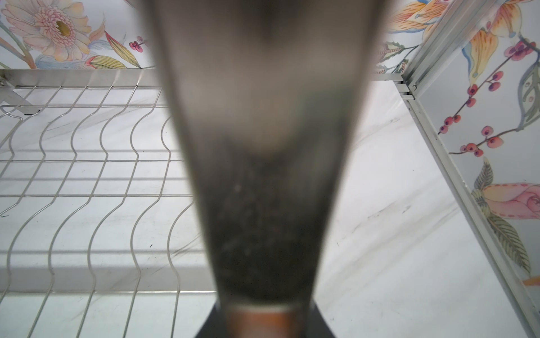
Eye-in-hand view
Is the separation between the dish rack at (x=104, y=264) and the tool tip below 10 centimetres? Answer in JSON.
Answer:
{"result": false}
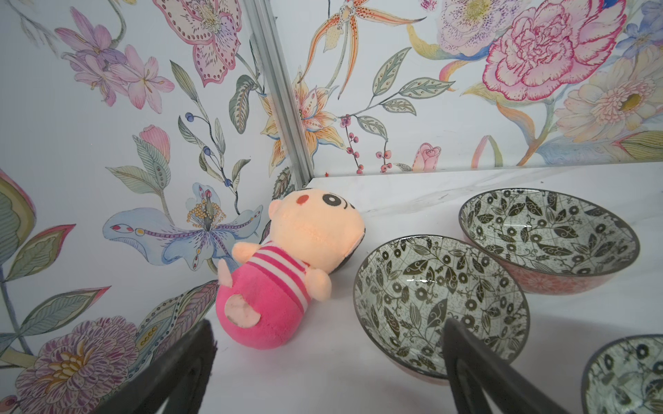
Is the separation between the bowl at (x=563, y=245) and the tool tip below 60 centimetres? Answer in JSON.
Answer:
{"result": true}
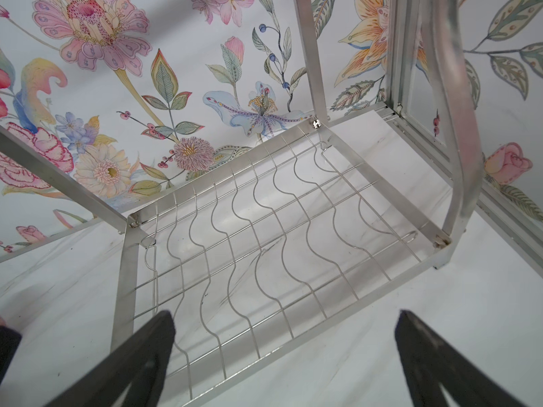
Is the separation between the dish rack at (x=289, y=236) and the tool tip below 20 centimetres? Answer in JSON.
Answer:
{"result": false}
